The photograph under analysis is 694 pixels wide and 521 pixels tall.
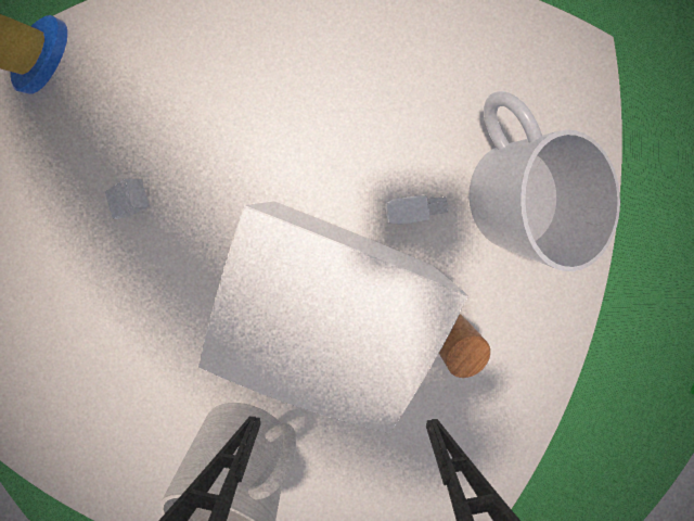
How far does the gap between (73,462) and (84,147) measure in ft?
1.543

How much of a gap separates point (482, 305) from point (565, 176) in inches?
4.97

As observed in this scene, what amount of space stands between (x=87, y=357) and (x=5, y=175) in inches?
9.43

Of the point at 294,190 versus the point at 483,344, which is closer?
the point at 483,344

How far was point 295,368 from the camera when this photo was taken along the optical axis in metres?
0.171

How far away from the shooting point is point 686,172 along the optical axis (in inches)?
40.14

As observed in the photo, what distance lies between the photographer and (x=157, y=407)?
10.43 inches

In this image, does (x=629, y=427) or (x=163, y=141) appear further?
(x=629, y=427)

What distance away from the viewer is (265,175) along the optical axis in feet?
0.729

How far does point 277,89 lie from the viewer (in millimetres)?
209

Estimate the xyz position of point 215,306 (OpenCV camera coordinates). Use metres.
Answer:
(-0.072, 0.025, 0.162)

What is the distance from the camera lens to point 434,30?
19.9 centimetres

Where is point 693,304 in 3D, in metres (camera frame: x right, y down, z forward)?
(2.292, 0.291, 1.194)

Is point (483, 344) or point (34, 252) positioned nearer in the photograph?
point (483, 344)

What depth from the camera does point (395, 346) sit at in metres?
0.169

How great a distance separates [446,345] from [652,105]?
186.8cm

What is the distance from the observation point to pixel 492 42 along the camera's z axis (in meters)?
0.201
